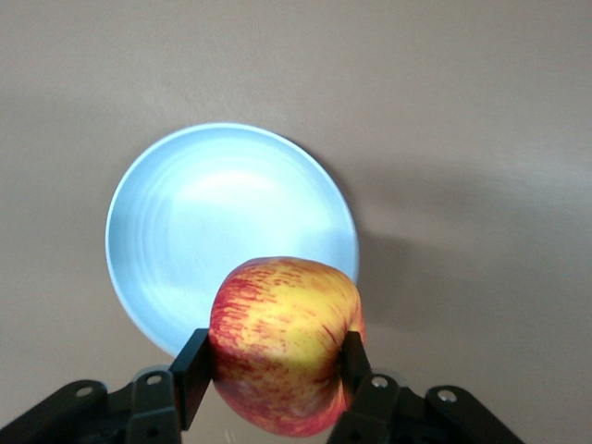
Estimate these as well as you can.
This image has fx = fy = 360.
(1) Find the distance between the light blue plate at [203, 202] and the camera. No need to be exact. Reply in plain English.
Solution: The camera is 29 cm from the light blue plate at [203, 202].
